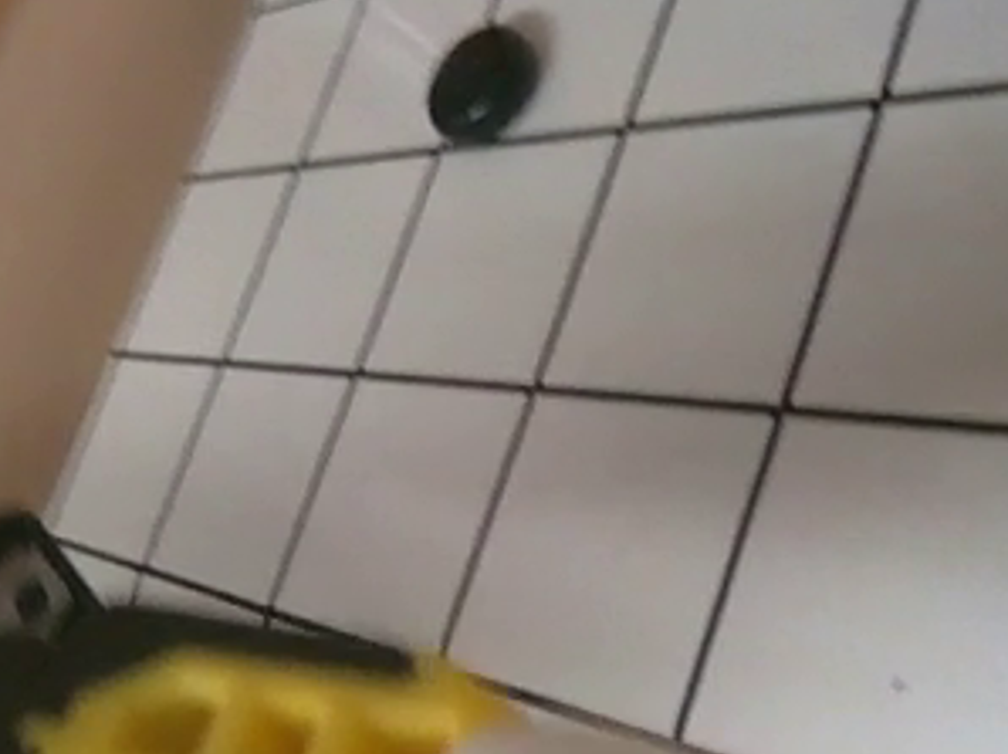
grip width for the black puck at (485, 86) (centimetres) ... 5
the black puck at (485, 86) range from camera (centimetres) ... 51
